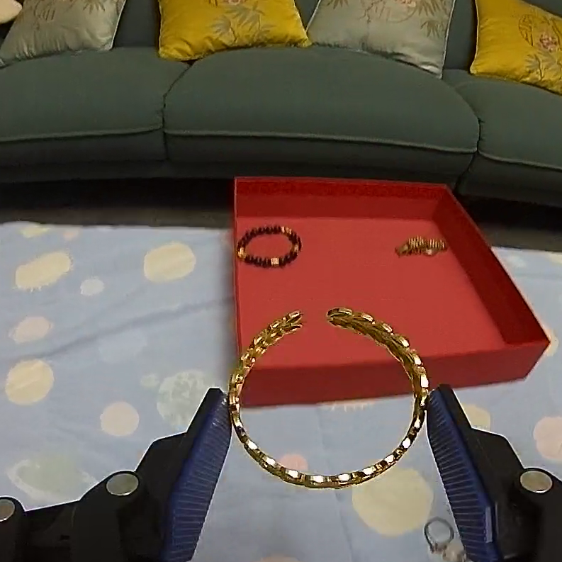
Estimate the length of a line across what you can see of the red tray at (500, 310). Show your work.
Real size ≈ 24.9 cm
Opposite edges: (233, 293), (509, 277)
Size in pixels = √((509 − 233)² + (293 − 277)²) = 276 px
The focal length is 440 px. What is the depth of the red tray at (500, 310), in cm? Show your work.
Depth = focal length × real size ÷ size in pixels = 440 × 24.9 ÷ 276 = 39.7 cm
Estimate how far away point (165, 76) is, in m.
0.88
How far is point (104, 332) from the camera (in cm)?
32.5
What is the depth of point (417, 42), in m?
1.10
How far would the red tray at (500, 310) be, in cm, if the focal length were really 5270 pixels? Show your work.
Depth = focal length × real size ÷ size in pixels = 5270 × 24.9 ÷ 276 = 475.4 cm
